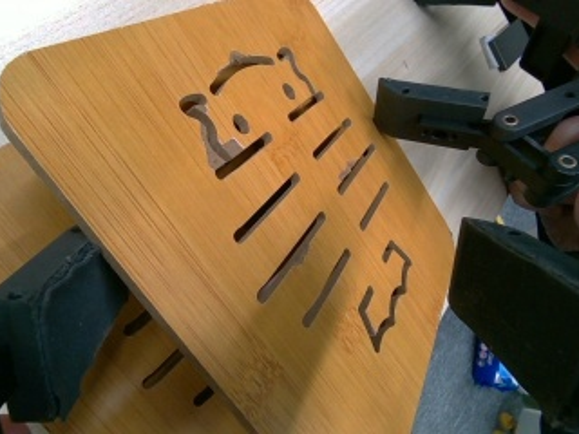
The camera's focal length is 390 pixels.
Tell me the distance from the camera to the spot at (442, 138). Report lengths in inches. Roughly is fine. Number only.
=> 6
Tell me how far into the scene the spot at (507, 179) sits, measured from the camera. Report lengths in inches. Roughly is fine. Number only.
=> 9
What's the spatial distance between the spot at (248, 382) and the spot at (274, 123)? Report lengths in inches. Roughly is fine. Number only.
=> 3
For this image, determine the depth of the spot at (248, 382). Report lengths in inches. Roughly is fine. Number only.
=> 3
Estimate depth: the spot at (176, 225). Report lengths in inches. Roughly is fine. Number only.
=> 3
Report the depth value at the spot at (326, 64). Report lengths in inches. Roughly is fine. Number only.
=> 6
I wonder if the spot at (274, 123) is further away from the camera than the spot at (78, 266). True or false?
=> true
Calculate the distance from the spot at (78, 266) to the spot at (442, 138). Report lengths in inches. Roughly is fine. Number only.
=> 6
